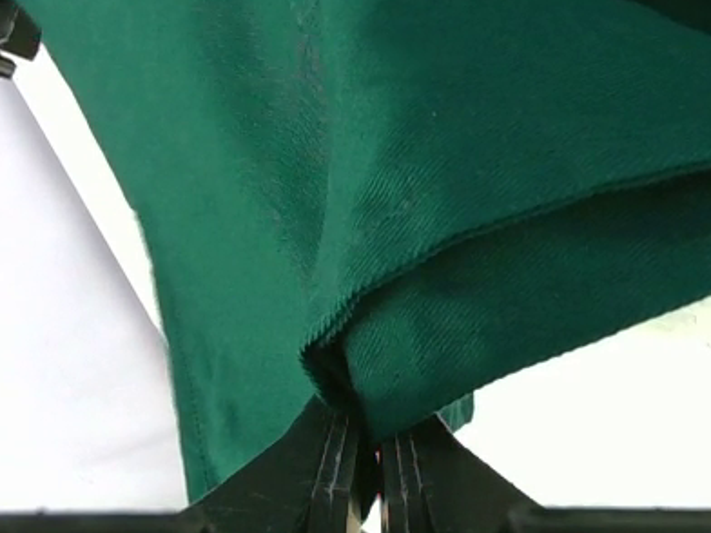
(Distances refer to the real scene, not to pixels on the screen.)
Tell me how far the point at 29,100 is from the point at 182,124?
59.4 cm

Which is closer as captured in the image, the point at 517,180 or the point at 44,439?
the point at 517,180

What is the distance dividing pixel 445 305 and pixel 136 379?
0.84 m

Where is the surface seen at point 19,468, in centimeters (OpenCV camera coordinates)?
(-38.7, 23.3, 81.8)

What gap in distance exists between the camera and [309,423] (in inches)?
4.33

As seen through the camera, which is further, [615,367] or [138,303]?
[138,303]

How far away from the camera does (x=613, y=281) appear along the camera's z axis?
10.2 cm

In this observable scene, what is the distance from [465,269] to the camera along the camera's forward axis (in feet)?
0.34

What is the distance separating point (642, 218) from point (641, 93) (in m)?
0.02

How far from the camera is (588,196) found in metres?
0.10

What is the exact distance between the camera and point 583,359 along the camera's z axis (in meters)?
0.25

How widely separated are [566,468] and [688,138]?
228mm

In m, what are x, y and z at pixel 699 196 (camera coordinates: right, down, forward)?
(0.050, -0.010, 0.102)

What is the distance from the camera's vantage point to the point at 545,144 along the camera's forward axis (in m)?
0.10

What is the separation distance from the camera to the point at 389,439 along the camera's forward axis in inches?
4.21

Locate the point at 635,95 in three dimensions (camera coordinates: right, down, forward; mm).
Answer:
(43, -26, 109)

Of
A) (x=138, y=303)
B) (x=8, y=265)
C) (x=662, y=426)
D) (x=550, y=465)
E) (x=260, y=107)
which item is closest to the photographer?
(x=260, y=107)

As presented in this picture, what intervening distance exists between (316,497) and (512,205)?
1.85 inches

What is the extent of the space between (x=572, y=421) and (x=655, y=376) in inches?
2.28

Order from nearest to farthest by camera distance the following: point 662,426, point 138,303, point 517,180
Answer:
point 517,180 < point 662,426 < point 138,303

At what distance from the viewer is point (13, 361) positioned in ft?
2.64

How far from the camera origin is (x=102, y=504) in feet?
2.88

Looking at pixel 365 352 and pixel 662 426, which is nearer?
pixel 365 352
